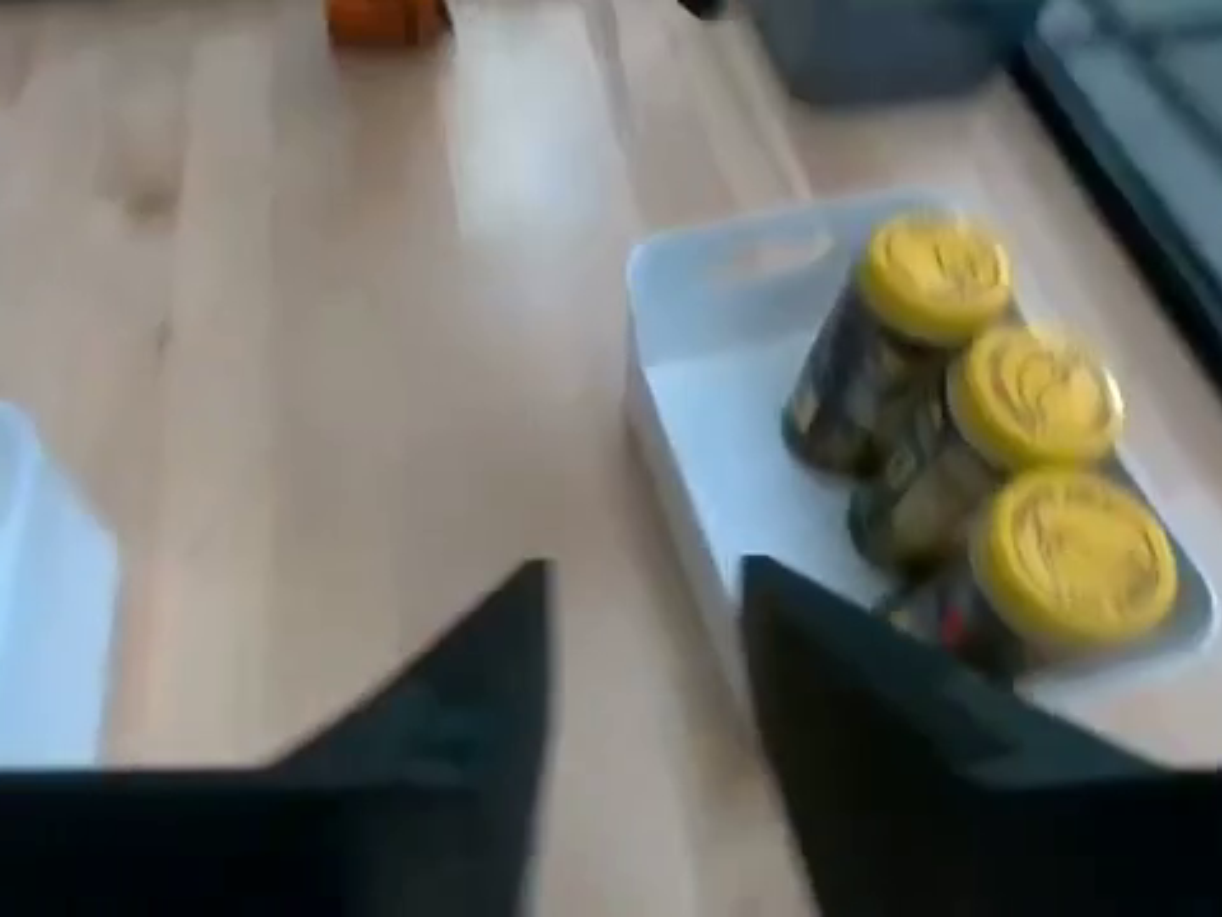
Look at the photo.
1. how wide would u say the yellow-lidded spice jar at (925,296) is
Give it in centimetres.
4.1 cm
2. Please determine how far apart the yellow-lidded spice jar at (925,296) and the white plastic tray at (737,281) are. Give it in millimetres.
96 mm
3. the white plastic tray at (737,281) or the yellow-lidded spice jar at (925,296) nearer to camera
the yellow-lidded spice jar
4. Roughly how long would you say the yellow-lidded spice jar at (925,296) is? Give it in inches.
4.3 in
